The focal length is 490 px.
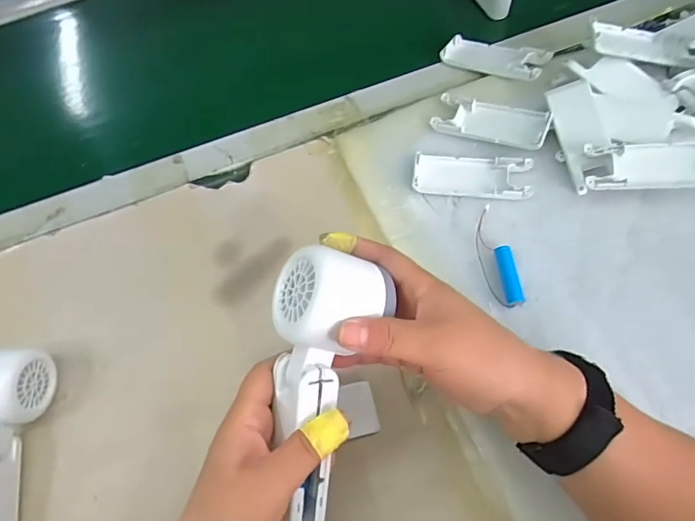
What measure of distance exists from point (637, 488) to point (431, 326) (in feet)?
0.56

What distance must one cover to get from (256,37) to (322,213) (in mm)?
361

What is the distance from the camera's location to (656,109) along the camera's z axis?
16.76 inches

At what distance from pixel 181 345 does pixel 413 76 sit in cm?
35.0

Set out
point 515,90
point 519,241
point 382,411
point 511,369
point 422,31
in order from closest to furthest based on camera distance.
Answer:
point 511,369 < point 382,411 < point 519,241 < point 515,90 < point 422,31

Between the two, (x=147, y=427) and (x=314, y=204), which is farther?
(x=314, y=204)

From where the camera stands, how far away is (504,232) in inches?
16.73

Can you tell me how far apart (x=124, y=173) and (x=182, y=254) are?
0.12 meters

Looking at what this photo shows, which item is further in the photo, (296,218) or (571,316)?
(296,218)

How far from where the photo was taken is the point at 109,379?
411 millimetres

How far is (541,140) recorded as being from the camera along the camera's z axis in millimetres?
428

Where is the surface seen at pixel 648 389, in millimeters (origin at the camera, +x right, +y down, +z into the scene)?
(230, 99, 373)

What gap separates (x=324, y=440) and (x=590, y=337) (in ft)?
0.80

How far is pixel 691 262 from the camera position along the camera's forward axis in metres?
0.38

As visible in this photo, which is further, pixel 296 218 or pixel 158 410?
pixel 296 218

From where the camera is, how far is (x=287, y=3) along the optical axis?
25.87 inches

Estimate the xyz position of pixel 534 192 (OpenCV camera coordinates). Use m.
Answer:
(0.165, -0.060, 0.430)

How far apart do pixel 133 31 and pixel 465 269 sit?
1.911 ft

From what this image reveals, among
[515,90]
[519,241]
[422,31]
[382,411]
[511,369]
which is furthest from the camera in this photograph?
[422,31]

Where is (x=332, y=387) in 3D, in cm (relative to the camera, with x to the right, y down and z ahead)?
(-0.8, 7.3, 27.9)

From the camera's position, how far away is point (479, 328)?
26.6cm

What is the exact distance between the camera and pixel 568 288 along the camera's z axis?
0.40 metres

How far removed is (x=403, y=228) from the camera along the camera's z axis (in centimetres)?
44.1
